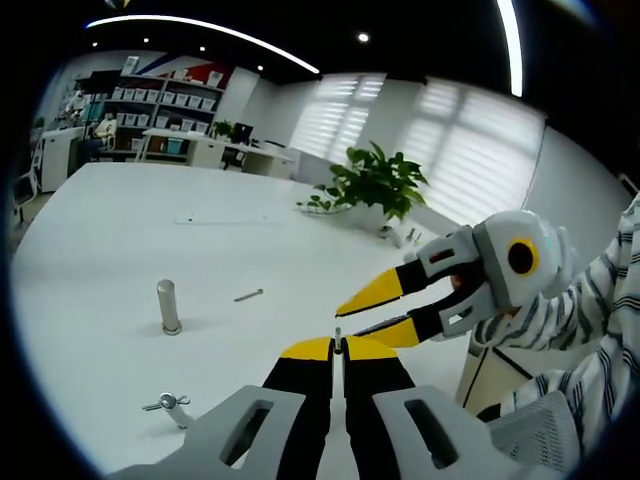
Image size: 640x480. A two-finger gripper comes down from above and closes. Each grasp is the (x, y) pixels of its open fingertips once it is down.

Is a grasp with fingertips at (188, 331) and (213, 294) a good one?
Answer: No

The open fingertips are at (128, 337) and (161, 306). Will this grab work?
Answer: No

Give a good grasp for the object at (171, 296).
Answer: [[150, 308], [185, 305]]

